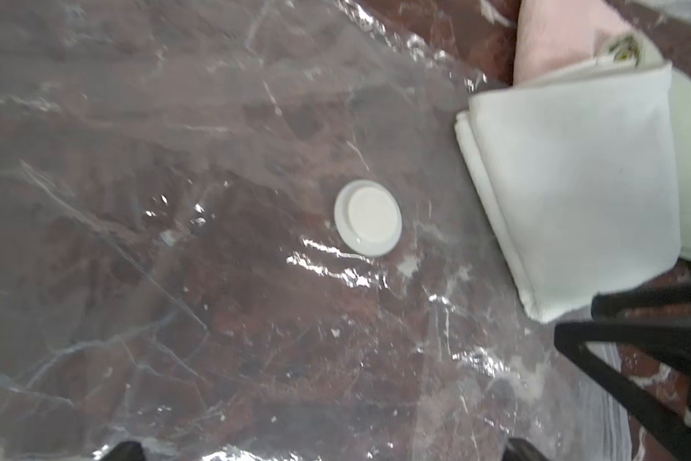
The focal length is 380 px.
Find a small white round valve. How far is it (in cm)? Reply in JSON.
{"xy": [367, 211], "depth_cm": 27.7}
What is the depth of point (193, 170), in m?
0.256
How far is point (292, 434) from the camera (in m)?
0.236
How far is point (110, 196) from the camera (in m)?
0.235
